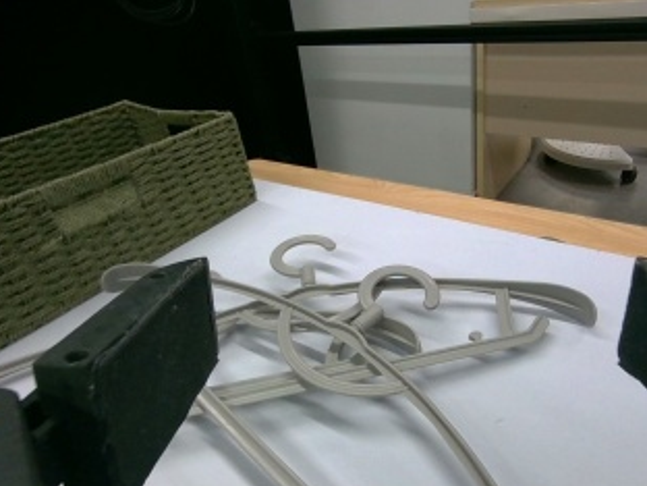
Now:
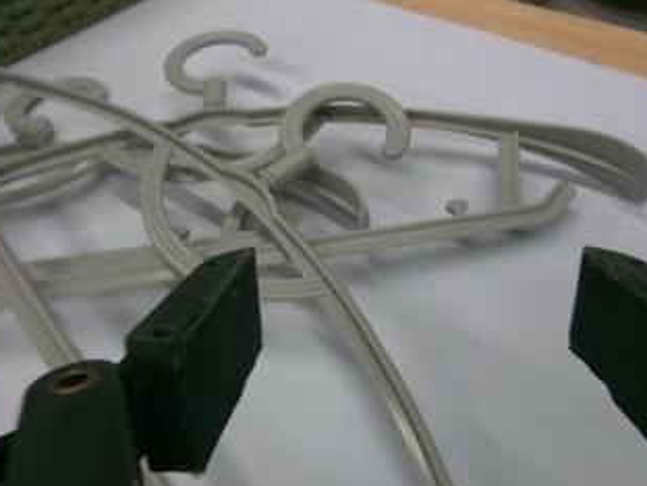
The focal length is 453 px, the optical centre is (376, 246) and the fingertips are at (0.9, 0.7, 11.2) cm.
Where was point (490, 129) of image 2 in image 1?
[489, 287]
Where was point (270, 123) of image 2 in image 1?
[349, 292]
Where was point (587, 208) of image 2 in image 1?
[558, 332]
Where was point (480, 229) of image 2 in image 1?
[491, 348]
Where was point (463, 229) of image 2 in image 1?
[481, 349]
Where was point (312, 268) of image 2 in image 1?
[393, 376]
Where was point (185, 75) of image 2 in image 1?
[286, 265]
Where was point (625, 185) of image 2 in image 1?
[580, 316]
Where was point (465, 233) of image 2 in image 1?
[482, 351]
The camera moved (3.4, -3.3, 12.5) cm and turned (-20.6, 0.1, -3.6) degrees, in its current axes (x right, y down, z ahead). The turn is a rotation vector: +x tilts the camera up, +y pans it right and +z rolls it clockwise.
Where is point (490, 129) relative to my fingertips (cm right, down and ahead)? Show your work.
Same point in image 1: (489, 287)
Lens distortion: small
With the camera's turn undone = (489, 287) rotated by (20.6, -0.1, 3.6) degrees = (494, 129)
Parallax in x = 494 − 490 = 4 px, too small to triangulate
Depth ≈ 24.0 cm
Right of the camera = (x − centre x) × depth / focal length = (490 − 376) × 24.0 / 453 = 6.0 cm
Down from the camera = (y − centre y) × depth / focal length = (129 − 246) × 24.0 / 453 = -6.2 cm
Offset = (right, down, depth) − fingertips = (6.0, -6.2, 24.0) − (0.9, 0.7, 11.2) = (5.1, -6.9, 12.8) cm
Between the fingers? no
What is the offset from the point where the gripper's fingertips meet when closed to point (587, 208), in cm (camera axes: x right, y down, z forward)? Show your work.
Same point in image 1: (558, 332)
Lens distortion: small
With the camera's turn undone = (558, 332) rotated by (20.6, -0.1, 3.6) degrees = (555, 179)
Parallax in x = 555 − 587 = -32 px
Pixels from centre = 555 − 376 = 179 px
Depth = (focal length × move right − pixels from centre × move ahead) / parallax = (453 × 3.4 − 179 × 12.5) / (-32) = (1540.2 − 2237.5) / (-32) = -697.3 / (-32) = 21.8 cm
Right of the camera = (x − centre x) × depth / focal length = (587 − 376) × 21.8 / 453 = 10.2 cm
Down from the camera = (y − centre y) × depth / focal length = (208 − 246) × 21.8 / 453 = -1.8 cm
Offset = (right, down, depth) − fingertips = (10.2, -1.8, 21.8) − (0.9, 0.7, 11.2) = (9.3, -2.5, 10.6) cm
Between the fingers? no
